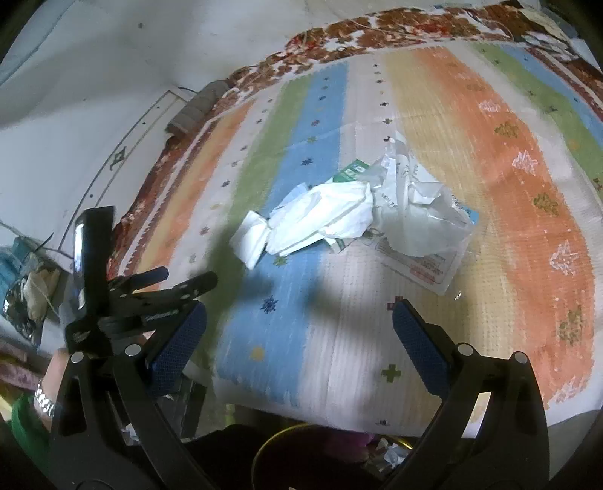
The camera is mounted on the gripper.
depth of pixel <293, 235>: 24.5 centimeters.
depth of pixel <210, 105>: 95.9 centimeters.
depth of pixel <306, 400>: 18.6 centimeters.
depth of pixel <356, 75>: 46.6 centimeters.
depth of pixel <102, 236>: 12.8 centimeters.
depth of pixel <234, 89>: 91.0 centimeters.
